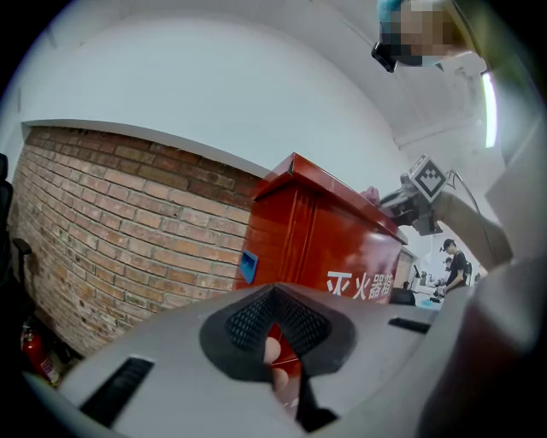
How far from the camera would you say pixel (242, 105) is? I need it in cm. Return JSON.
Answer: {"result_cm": 40.1}
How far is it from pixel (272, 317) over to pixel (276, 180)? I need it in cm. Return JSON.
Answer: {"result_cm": 13.4}
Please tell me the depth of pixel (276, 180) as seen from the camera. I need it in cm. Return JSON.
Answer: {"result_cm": 13.2}
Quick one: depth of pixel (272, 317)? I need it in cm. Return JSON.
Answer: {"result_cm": 9.9}
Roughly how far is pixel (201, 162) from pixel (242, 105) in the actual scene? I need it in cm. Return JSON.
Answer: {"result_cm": 28.0}
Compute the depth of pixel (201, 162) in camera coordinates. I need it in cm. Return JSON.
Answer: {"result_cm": 46.5}
